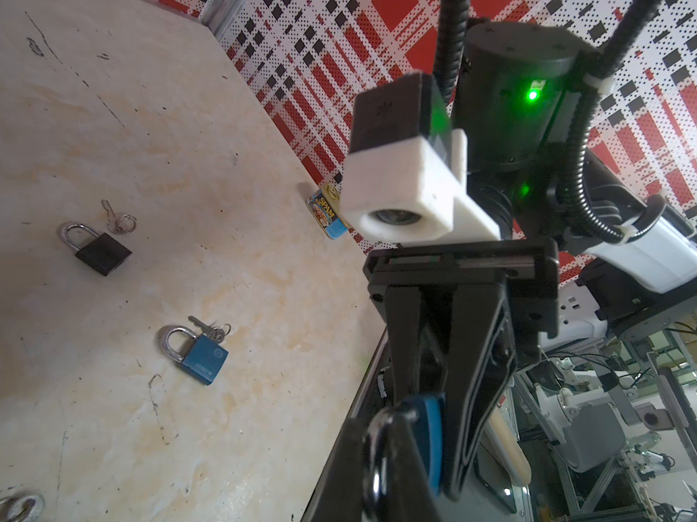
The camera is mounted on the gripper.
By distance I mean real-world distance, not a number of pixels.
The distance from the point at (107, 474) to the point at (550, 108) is 37.5 centimeters.
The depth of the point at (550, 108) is 15.8 centimeters.
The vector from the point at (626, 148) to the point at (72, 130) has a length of 83.6 centimeters.
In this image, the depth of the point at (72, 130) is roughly 35.6 centimeters.
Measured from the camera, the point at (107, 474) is 24.5 centimeters away.
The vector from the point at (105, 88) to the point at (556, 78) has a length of 49.9 centimeters.
